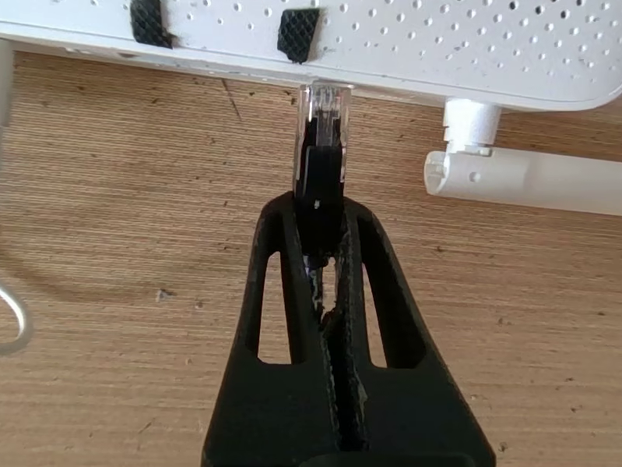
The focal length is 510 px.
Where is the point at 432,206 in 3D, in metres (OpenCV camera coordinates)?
(0.038, -0.009, 0.162)

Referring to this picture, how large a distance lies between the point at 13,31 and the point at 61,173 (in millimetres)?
47

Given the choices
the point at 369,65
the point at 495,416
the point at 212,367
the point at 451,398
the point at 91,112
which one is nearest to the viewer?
the point at 451,398

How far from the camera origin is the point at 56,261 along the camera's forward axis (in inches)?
5.61

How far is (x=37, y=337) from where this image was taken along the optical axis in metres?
0.15

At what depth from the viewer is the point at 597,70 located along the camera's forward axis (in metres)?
0.12

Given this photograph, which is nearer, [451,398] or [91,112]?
[451,398]

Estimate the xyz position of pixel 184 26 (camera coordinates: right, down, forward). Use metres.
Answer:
(-0.027, -0.043, 0.104)

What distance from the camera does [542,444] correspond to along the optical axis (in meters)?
0.19

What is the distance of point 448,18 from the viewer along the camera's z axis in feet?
0.37

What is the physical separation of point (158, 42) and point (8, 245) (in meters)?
0.08

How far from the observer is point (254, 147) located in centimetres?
14.7

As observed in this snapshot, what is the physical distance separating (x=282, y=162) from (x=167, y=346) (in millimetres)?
67

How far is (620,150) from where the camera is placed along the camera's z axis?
0.17 m

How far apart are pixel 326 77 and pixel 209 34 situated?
1.08 inches

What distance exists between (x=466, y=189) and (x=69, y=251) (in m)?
0.11

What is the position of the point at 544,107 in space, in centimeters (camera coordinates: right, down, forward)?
(5.7, -3.1, 12.7)

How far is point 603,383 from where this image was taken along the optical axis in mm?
189

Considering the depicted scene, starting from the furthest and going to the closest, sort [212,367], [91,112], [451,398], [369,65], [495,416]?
[495,416]
[212,367]
[91,112]
[369,65]
[451,398]

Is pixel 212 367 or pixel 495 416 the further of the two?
pixel 495 416

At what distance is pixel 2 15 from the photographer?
0.318ft

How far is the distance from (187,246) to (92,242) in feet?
0.09
